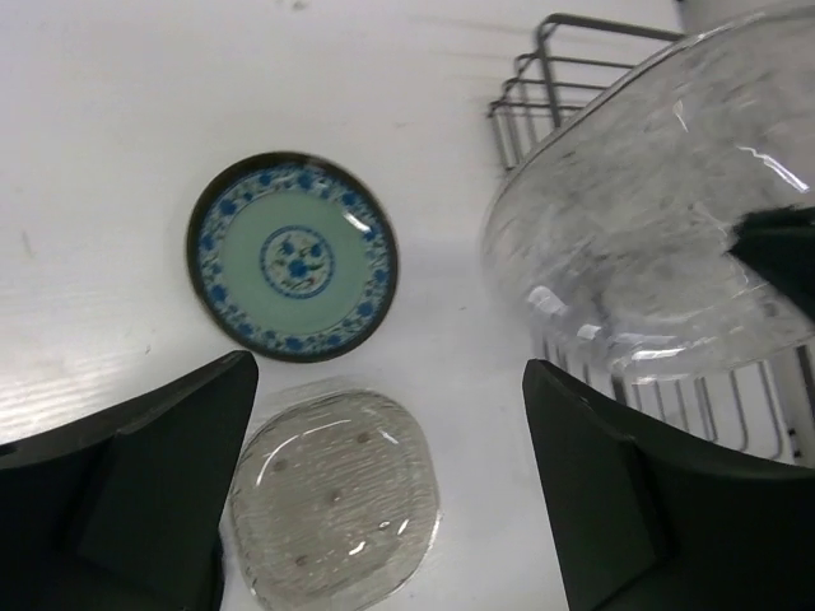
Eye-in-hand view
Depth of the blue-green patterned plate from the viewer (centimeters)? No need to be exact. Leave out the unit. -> 36
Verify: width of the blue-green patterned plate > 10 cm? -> Yes.
